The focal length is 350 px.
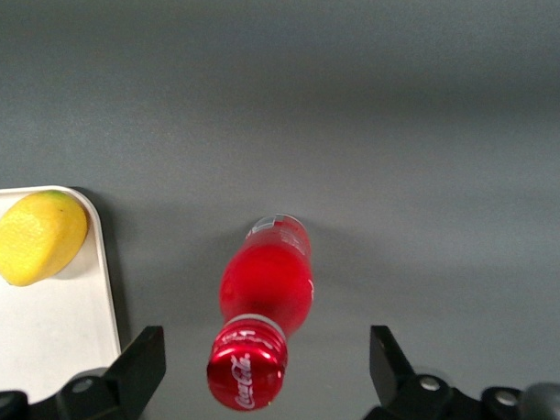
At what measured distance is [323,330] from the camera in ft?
1.003

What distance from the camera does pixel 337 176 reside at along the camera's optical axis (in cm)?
28.9

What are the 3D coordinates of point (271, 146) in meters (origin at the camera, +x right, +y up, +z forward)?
(-0.007, 0.052, 0.288)

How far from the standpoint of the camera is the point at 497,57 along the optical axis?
10.70 inches

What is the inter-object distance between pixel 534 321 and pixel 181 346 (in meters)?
0.308

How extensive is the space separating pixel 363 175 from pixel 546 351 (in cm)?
22.2

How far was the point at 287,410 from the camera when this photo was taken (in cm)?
31.7

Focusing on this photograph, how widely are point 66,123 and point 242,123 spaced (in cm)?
14.6

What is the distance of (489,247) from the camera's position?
0.290 meters

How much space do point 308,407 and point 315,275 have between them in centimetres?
12.4

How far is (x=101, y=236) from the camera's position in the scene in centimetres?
29.8

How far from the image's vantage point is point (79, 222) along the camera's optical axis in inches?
10.89

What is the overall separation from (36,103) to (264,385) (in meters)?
0.297

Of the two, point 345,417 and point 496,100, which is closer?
point 496,100

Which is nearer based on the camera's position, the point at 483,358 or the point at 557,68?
the point at 557,68

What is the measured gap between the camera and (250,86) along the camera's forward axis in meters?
0.282

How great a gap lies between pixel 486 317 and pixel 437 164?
0.139 metres

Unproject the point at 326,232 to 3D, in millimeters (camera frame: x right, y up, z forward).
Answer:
(39, -19, 295)

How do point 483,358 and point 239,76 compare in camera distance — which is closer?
point 239,76

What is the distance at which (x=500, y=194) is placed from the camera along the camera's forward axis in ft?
0.934

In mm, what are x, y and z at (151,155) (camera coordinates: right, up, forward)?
(-106, 45, 292)
